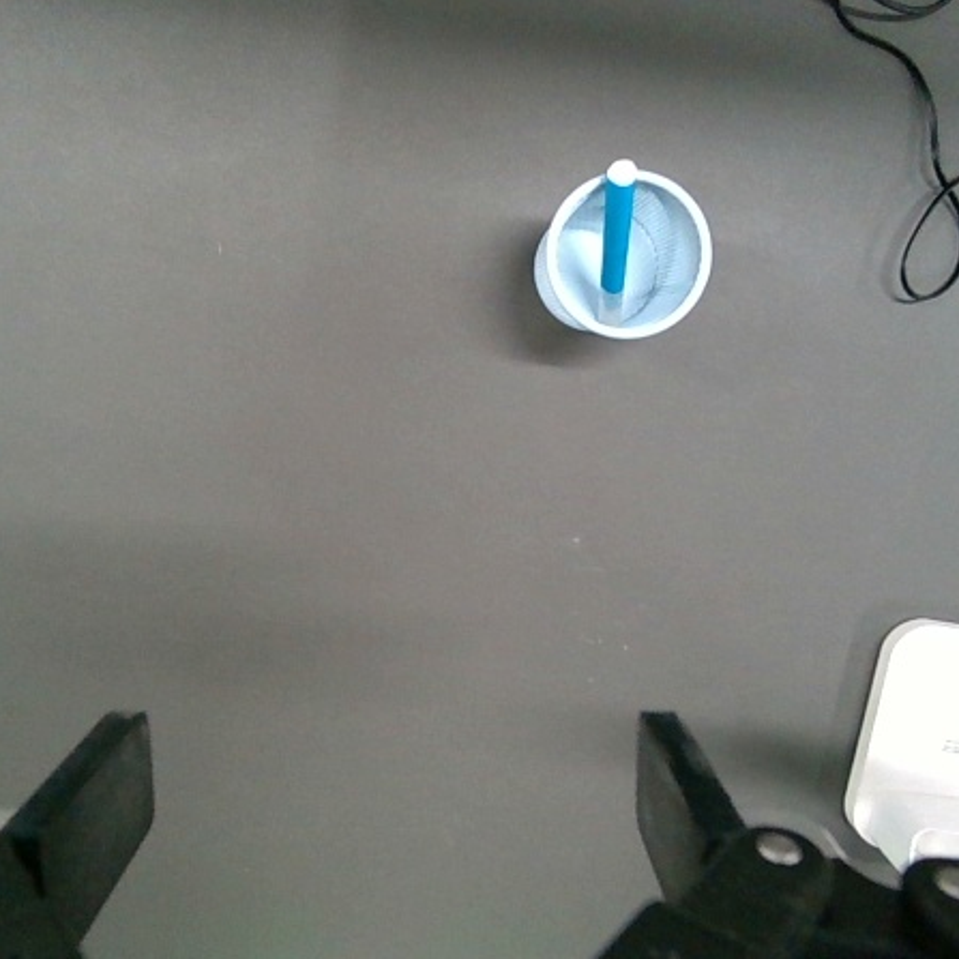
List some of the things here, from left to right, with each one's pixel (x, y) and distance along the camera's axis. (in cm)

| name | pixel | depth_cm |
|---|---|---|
| blue marker | [621, 179] | 42.8 |
| white cup | [670, 256] | 50.2 |

